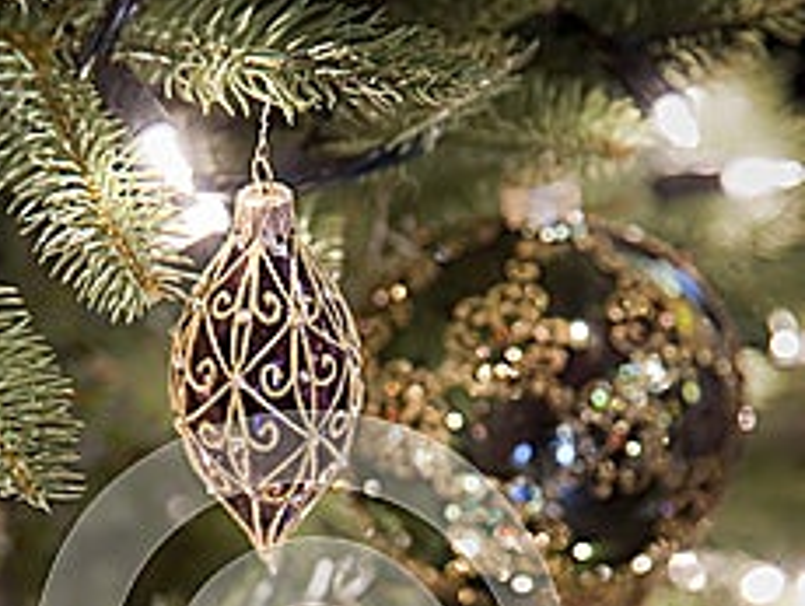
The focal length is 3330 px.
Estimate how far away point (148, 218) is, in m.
0.94
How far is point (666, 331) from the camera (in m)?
1.10
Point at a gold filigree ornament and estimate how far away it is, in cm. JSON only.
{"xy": [267, 369], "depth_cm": 93.9}
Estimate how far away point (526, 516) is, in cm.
109.6
